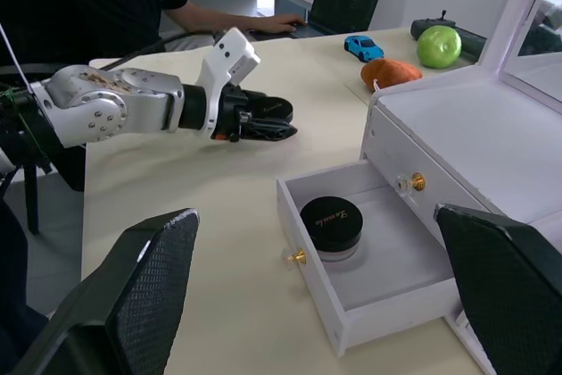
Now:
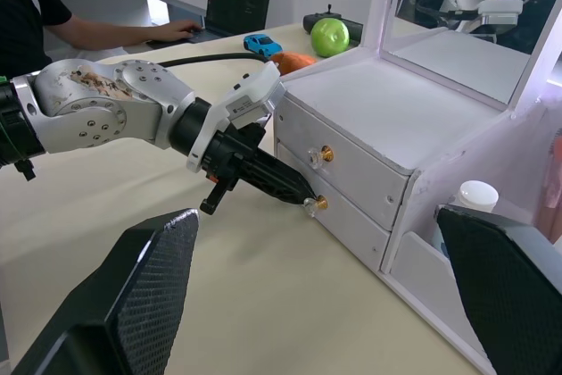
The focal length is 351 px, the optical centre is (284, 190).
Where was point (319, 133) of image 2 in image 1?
[413, 158]
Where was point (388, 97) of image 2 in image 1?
[503, 129]
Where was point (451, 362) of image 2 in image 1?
out of view
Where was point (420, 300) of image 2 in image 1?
hidden
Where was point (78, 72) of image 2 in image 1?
moved
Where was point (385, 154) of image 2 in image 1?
[490, 199]
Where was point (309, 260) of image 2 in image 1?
[375, 290]
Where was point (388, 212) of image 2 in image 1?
hidden
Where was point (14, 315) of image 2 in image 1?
hidden
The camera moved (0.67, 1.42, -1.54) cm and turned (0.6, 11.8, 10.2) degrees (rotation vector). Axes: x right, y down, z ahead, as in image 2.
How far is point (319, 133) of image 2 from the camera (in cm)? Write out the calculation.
Match in image 1: (413, 158)
Lens distortion: small
With the camera's turn undone = (413, 158) rotated by (-0.6, -11.8, -10.2) degrees = (329, 148)
Parallax in y = 148 - 133 = 15 px
Pixels from centre = 148 - 190 = -42 px
Depth = (focal length * move down - pixels from centre * move ahead) / parallax = (351 * 1.42 - (-42) * (-1.54)) / 15 = (498.42 - 64.68) / 15 = 433.74 / 15 = 28.9 cm
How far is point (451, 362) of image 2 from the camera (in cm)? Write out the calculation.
Match in image 1: out of view, so can't triangulate
Estimated depth ≈ 25.0 cm
